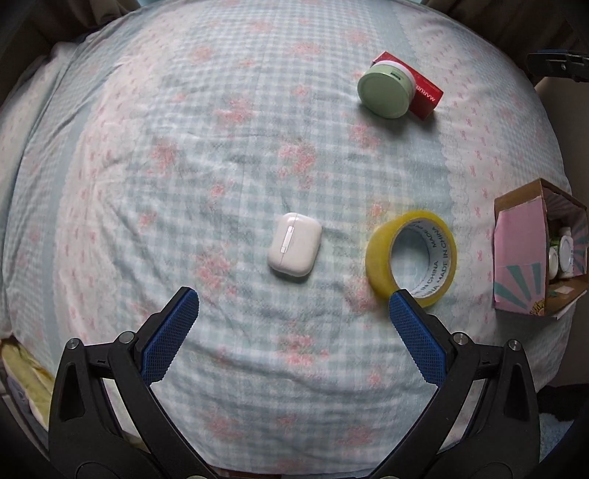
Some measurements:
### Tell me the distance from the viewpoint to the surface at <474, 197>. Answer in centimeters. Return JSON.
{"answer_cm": 24.2}

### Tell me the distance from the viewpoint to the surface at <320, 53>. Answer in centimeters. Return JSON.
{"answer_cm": 26.8}

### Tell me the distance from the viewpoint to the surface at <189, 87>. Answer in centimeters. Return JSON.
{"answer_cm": 25.5}

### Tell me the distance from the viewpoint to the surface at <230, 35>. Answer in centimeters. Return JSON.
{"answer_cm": 27.4}

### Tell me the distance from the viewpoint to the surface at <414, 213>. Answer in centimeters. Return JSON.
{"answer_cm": 19.7}

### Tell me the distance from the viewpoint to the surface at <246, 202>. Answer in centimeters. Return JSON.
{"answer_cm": 23.0}

